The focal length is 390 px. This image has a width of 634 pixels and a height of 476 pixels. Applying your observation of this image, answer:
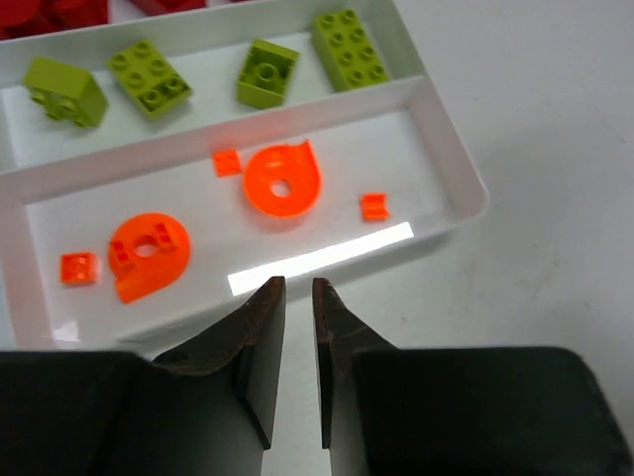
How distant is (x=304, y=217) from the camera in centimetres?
25.0

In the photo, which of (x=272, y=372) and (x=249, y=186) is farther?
(x=249, y=186)

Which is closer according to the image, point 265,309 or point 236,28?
point 265,309

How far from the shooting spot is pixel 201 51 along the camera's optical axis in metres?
0.268

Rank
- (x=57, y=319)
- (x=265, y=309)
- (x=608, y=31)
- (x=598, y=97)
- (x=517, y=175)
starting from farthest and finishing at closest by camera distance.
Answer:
(x=608, y=31) > (x=598, y=97) > (x=517, y=175) > (x=57, y=319) > (x=265, y=309)

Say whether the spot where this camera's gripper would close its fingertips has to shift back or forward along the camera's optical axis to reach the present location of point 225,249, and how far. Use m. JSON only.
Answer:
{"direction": "forward", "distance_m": 0.088}

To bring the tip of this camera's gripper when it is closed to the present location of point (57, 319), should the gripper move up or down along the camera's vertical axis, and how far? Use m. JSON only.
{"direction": "down", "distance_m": 0.026}

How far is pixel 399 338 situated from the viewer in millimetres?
242

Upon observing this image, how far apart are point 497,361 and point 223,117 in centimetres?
25.7

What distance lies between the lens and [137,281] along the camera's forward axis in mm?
217

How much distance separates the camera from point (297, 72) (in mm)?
276

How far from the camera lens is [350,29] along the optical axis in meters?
0.270

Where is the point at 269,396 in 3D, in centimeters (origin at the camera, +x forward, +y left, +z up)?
(11.2, 1.4, -4.4)

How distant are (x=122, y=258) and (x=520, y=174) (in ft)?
0.903

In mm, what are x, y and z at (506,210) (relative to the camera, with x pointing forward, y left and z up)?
(277, -135, 24)

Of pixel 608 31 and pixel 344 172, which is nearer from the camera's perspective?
pixel 344 172

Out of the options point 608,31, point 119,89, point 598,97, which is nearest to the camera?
point 119,89

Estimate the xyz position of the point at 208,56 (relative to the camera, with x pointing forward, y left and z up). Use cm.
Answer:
(26.8, 7.7, 13.1)

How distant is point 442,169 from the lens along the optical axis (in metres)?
0.268

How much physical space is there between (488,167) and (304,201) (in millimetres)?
145

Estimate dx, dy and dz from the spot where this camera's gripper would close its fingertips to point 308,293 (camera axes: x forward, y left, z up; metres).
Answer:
(0.091, 0.001, -0.014)

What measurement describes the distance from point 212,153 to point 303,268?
9.4cm

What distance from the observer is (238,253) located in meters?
0.238

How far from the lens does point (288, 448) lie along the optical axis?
217 millimetres

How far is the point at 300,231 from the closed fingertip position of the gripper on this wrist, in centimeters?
10.1

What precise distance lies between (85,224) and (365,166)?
179 millimetres

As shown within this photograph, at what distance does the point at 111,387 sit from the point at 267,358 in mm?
75
